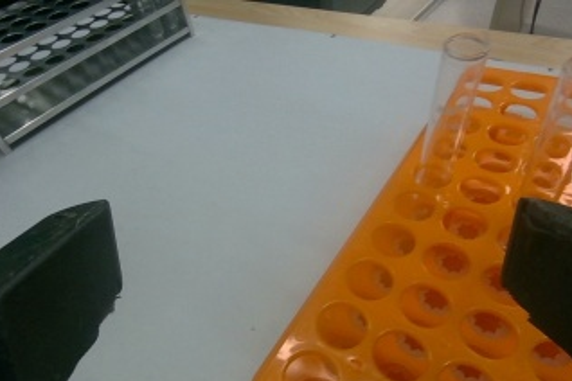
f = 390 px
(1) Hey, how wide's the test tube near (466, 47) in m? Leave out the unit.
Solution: 0.014
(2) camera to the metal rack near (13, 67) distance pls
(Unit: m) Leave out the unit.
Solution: 0.330
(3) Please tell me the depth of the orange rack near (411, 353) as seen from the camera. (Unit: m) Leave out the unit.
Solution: 0.137
